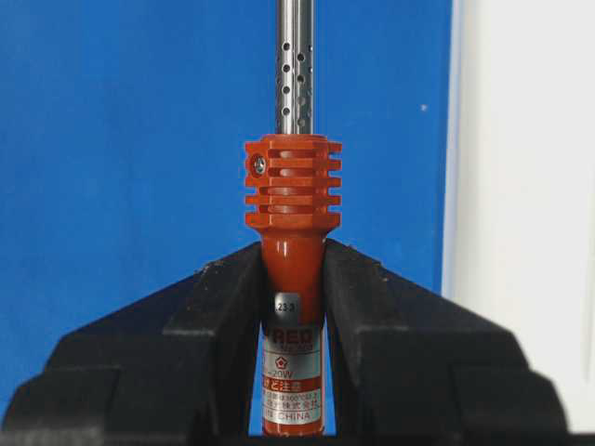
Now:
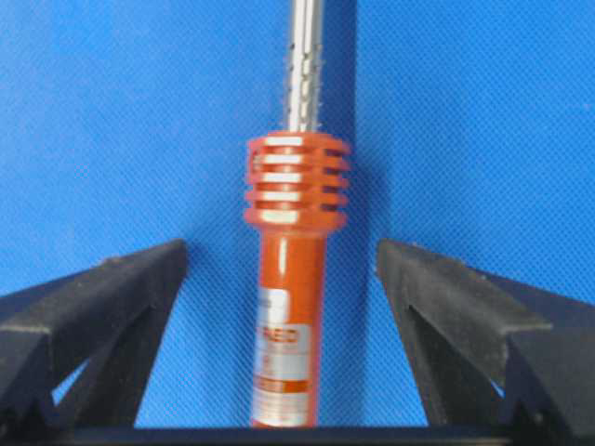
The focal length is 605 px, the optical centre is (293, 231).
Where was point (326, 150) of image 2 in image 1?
moved
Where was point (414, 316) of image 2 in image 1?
on the gripper
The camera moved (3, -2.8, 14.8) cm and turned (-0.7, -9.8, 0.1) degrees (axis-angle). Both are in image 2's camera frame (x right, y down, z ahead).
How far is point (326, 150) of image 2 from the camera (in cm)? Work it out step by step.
Match in image 1: it moved, so can't triangulate
Depth by eye ≈ 14.8 cm
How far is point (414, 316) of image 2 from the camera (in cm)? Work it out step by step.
Match in image 1: it moves with the camera, so can't triangulate
Depth by eye ≈ 13.9 cm
